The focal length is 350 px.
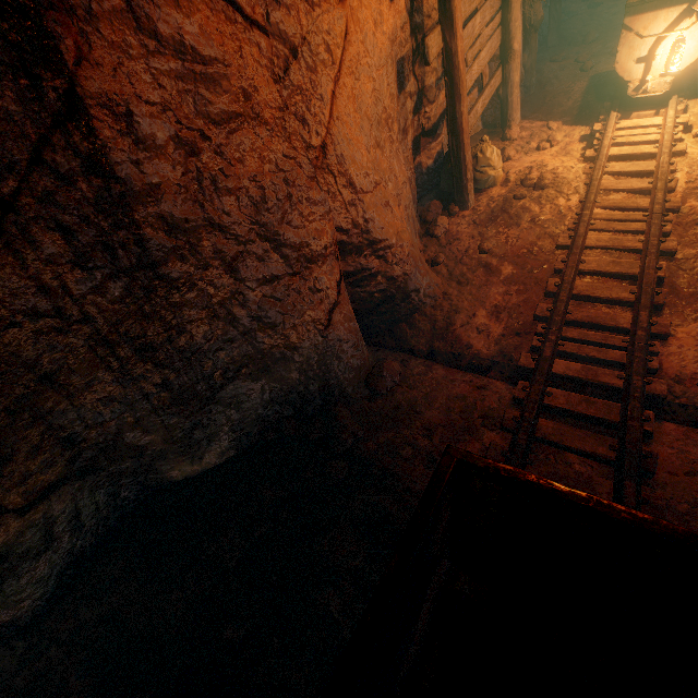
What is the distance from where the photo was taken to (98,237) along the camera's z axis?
6.86 ft

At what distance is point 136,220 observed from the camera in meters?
2.19

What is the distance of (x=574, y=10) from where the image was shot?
28.8 feet

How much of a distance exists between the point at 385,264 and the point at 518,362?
71.7 inches

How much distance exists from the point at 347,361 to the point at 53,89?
9.18ft

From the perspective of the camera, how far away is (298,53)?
2697mm

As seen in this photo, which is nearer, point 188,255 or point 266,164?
point 188,255

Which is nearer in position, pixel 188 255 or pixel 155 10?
pixel 155 10

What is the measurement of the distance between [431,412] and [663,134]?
217 inches

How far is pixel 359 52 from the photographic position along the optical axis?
3320 mm

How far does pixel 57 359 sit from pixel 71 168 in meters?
1.10

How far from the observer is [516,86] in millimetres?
6188

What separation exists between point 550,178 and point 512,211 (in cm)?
75

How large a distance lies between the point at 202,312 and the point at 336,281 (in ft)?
4.43

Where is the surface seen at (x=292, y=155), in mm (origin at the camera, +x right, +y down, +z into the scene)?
(-468, -1613, 2908)

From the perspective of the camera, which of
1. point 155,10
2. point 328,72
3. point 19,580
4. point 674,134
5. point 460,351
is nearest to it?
point 155,10

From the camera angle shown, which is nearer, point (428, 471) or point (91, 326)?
point (91, 326)

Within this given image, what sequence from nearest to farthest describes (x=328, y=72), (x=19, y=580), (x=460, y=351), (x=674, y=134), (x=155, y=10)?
(x=155, y=10)
(x=19, y=580)
(x=328, y=72)
(x=460, y=351)
(x=674, y=134)

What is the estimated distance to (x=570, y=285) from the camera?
4.01 metres

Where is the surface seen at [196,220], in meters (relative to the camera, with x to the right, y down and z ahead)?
(-1.09, -0.91, 2.49)

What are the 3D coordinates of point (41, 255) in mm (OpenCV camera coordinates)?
(-1682, -511, 1912)

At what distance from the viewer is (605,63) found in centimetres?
677

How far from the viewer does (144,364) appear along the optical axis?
8.51ft
